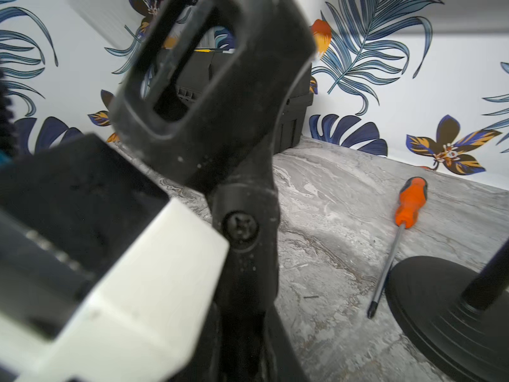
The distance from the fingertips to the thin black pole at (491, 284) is 21.1 cm.
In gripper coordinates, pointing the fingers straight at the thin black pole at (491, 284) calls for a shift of 19.6 cm to the right and 5.2 cm down.
